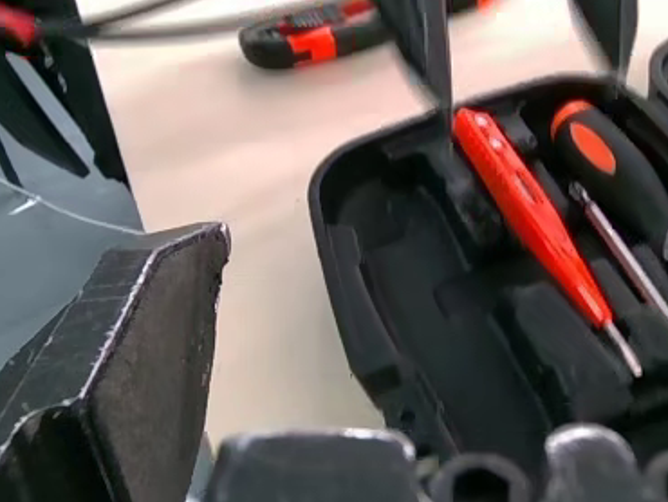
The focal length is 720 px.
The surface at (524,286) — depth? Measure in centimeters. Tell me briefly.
Close to 23.3 centimetres.
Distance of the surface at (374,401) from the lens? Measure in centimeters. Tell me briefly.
21.8 centimetres from the camera.
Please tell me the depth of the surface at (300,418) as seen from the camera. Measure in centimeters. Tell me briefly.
24.3 centimetres.
